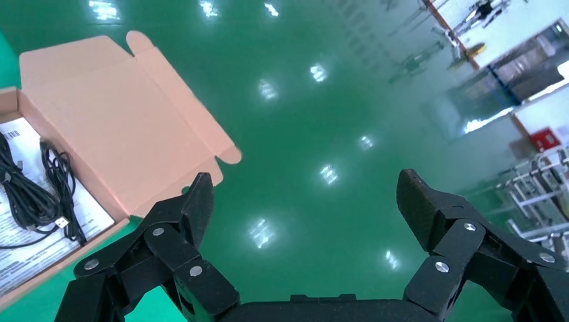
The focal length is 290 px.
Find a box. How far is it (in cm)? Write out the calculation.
Location: (105, 100)
Edge pixels: (19, 59), (119, 229)
Size in the image = sqrt((119 - 19)**2 + (229 - 59)**2) = 197 px
True size ~ 28.2 cm
Depth = focal length * true size / size in the image = 290 * 28.2 / 197 = 41.5 cm
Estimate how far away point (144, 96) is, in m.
0.504
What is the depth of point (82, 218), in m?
0.422
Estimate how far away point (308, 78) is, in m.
1.007
